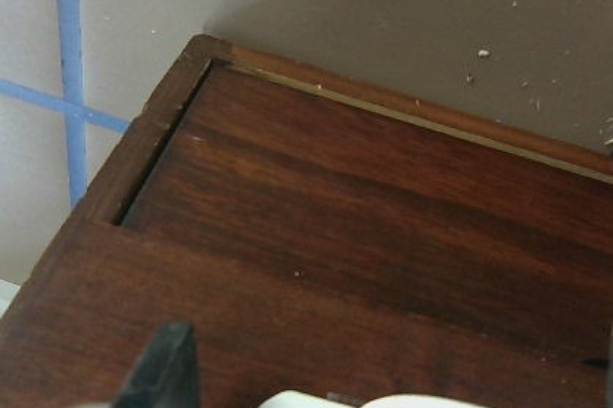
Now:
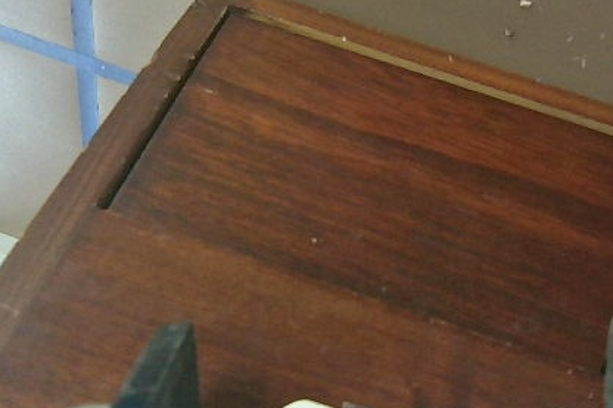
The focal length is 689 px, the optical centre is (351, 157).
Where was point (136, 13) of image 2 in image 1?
[123, 65]
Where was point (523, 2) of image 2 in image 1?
[482, 51]
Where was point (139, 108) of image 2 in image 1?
[132, 156]
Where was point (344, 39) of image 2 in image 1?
[319, 86]
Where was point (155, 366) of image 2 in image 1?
on the gripper
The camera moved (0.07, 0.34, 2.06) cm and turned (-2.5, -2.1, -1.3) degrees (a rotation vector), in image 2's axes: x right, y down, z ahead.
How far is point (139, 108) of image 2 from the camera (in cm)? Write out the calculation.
Same point in image 1: (132, 156)
Lens distortion: small
Without the rotation = (132, 156) rotated by (2.5, 2.1, 1.3) degrees = (160, 121)
Shift in x = 160 − 139 = 21 px
Pixels from centre = 160 − 351 = -191 px
Depth = (focal length × move right − pixels from centre × move ahead) / shift = (689 × 0.07 − (-191) × 2.06) / 21 = (48.23 − (-393.46)) / 21 = 441.69 / 21 = 21.0 cm
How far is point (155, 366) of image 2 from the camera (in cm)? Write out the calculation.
Same point in image 1: it moves with the camera, so can't triangulate
Estimated depth ≈ 12.3 cm
